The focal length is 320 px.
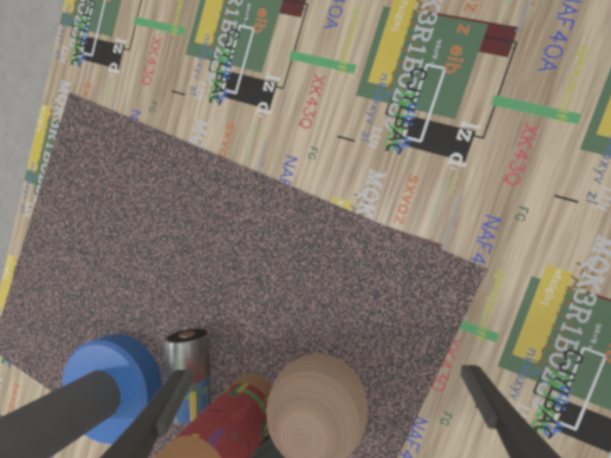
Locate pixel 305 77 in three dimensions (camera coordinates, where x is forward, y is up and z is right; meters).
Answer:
(0.249, 0.118, 0.001)

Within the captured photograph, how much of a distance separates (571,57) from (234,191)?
25.5cm

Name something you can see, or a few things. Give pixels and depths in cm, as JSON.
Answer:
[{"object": "battery", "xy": [195, 358], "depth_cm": 25.6}, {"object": "ball", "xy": [317, 411], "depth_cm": 18.8}, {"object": "bottle", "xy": [208, 450], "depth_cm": 18.9}]

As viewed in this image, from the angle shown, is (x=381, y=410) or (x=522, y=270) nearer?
(x=522, y=270)

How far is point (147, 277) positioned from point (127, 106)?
154 millimetres

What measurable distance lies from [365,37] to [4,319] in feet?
1.430

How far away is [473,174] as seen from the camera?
214 mm

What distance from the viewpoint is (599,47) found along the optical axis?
0.188m

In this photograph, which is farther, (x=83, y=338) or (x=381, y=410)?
(x=83, y=338)

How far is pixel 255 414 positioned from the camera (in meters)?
0.231

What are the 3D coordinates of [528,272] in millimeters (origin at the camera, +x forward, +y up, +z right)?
(205, -29, 150)

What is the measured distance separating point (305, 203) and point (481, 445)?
0.213 metres

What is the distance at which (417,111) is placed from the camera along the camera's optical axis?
0.224 m

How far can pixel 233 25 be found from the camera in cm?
26.7

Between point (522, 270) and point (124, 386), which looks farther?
point (124, 386)

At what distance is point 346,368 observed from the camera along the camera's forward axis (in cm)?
21.3

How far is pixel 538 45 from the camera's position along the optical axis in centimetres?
19.9

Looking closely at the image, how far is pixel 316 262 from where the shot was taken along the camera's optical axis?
25.0 cm
